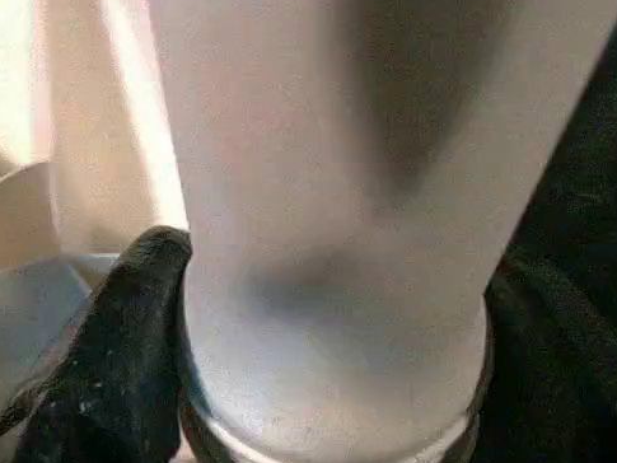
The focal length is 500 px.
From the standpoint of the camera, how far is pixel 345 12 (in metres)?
0.038

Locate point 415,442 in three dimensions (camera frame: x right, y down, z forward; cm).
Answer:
(1.6, 3.2, 7.7)

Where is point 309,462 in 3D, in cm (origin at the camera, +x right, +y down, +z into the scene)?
(0.0, 3.5, 7.6)

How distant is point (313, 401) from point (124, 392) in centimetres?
2.6

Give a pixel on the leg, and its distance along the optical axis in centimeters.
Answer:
[359,129], 4.4 centimeters

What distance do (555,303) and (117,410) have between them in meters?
0.061

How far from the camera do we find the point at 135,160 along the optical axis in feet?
0.574

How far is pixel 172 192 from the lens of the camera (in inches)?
6.44

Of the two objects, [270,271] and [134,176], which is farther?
[134,176]

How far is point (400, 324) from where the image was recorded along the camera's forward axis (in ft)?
0.205

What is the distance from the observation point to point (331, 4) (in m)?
0.037

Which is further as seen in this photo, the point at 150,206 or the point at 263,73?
the point at 150,206

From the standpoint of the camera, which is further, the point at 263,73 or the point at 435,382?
the point at 435,382

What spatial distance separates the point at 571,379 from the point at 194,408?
55 millimetres

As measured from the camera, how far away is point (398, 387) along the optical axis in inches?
2.79

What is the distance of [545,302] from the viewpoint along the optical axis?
0.074 meters

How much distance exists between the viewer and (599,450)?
63 millimetres
